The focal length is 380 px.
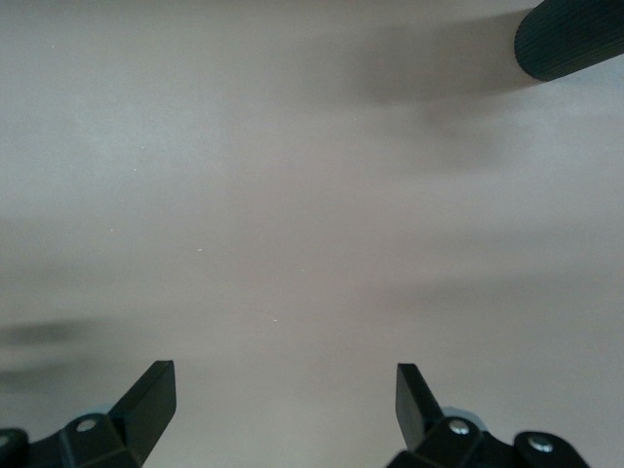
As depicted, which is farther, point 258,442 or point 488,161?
point 258,442

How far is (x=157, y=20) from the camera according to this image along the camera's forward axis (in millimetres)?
494

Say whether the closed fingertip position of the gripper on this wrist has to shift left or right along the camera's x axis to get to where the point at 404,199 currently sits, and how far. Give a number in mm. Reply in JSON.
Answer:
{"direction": "right", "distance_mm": 137}

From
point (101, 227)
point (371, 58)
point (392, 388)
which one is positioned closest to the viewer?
point (371, 58)

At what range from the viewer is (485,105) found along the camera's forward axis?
51.0 cm

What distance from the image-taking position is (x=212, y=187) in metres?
0.532

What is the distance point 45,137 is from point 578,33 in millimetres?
661

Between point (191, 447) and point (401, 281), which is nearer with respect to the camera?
point (401, 281)

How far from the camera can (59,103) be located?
0.514 metres

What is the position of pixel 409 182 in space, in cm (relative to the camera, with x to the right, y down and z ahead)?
(13.4, -7.4, 52.9)

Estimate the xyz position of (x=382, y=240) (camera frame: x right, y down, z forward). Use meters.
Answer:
(0.098, 0.007, 0.544)

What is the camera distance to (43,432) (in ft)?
1.990

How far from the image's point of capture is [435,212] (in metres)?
0.536

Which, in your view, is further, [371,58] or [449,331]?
[449,331]

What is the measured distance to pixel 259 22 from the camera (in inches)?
19.43

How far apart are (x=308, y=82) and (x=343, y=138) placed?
0.089 metres

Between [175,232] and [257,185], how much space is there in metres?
0.139

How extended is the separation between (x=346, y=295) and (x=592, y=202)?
37.5 centimetres

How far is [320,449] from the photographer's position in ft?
1.992

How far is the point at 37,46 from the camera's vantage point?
501mm

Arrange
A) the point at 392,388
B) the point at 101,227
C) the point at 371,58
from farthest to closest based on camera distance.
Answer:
the point at 392,388, the point at 101,227, the point at 371,58

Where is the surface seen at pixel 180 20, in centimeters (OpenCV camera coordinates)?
(-17.6, -28.3, 49.4)

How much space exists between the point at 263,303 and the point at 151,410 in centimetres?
43.7

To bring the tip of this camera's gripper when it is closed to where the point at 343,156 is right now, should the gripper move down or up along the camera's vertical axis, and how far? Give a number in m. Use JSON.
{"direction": "up", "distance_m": 0.169}

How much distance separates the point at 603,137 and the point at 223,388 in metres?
0.662

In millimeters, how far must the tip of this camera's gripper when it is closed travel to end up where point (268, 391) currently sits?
468

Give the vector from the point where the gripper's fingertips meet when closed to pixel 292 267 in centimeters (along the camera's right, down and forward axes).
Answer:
(-2.2, -1.3, 38.9)
